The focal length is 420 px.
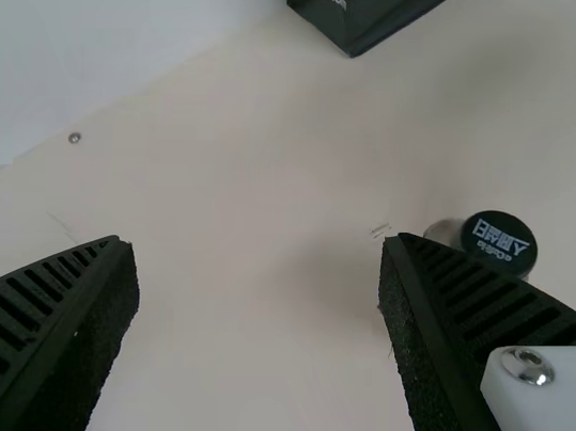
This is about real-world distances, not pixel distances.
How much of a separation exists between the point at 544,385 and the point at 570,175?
41.7 cm

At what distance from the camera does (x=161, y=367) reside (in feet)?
1.19

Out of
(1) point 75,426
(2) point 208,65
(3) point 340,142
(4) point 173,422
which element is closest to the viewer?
(1) point 75,426

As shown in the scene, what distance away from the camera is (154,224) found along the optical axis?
1.386 feet

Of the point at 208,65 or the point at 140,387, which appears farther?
the point at 208,65

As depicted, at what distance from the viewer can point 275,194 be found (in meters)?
0.42

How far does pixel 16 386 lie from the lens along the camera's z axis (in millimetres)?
69

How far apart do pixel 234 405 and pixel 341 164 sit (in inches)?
9.74

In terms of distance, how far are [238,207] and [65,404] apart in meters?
0.35

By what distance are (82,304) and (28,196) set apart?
43.4cm

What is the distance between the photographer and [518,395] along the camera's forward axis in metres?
0.06

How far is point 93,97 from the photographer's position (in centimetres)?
47.4

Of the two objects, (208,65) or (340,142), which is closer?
(340,142)

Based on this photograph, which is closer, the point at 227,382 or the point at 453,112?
the point at 227,382

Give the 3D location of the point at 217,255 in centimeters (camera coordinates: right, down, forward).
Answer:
(-6.8, 3.8, 40.2)

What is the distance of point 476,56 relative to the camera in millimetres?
473

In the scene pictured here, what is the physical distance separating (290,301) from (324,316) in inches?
1.31

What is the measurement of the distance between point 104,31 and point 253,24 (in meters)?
0.19

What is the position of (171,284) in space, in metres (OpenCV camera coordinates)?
(-0.110, 0.065, 0.395)

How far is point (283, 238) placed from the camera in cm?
40.4

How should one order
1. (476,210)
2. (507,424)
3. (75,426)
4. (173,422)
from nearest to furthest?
1. (507,424)
2. (75,426)
3. (173,422)
4. (476,210)

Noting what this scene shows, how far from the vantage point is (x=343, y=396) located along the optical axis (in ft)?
1.12

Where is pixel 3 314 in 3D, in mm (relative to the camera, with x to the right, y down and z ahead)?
(-57, 20, 83)
